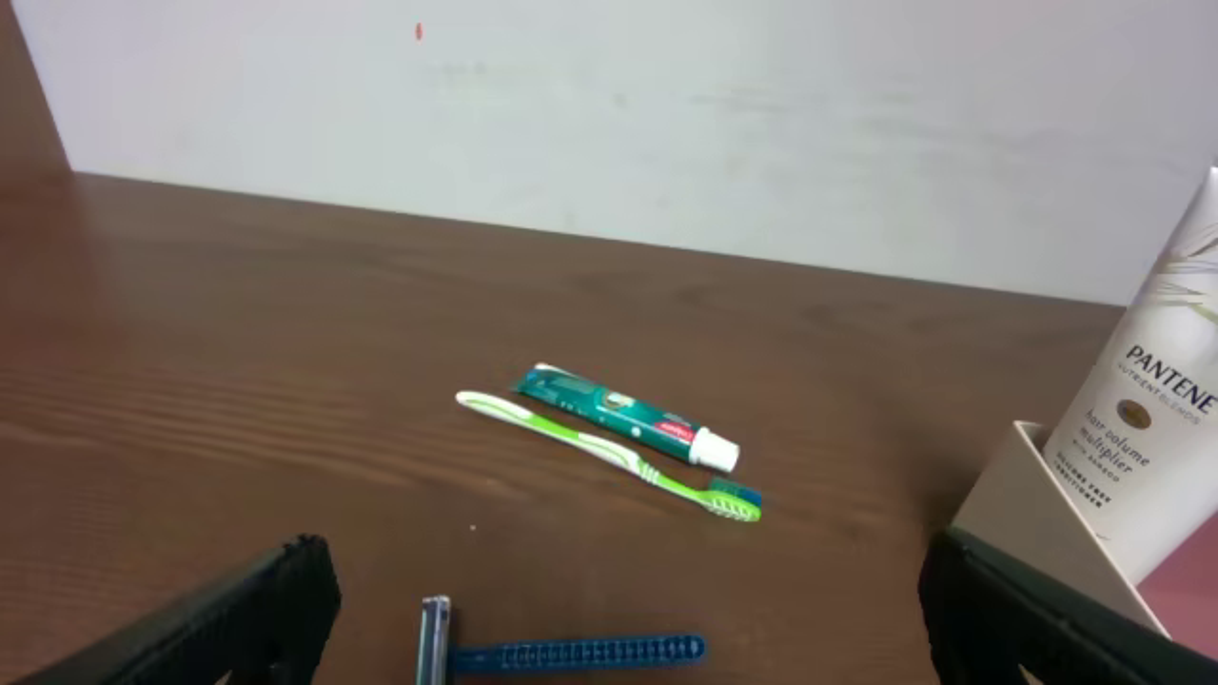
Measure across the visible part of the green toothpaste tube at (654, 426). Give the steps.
True size ≈ 14.0 cm
Edges: (528, 374), (735, 460)
Apparent size = √((735 − 528)² + (460 − 374)²) = 224 px
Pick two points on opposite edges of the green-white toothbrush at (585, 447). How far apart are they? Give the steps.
True size ≈ 18.2 cm
Edges: (459, 402), (759, 511)
Apparent size = √((759 − 459)² + (511 − 402)²) = 319 px
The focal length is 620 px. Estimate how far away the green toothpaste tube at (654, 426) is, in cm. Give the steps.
Depth = focal length × true size / apparent size = 620 × 14.0 / 224 = 38.8 cm
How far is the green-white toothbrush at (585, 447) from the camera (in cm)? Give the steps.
Depth = focal length × true size / apparent size = 620 × 18.2 / 319 = 35.4 cm
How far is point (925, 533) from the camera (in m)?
0.330
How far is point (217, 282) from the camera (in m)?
0.464
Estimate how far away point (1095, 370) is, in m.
0.242
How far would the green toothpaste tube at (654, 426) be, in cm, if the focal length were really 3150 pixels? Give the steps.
Depth = focal length × true size / apparent size = 3150 × 14.0 / 224 = 196.9 cm
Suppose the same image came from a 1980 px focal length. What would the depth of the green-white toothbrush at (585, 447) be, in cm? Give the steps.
Depth = focal length × true size / apparent size = 1980 × 18.2 / 319 = 113.0 cm
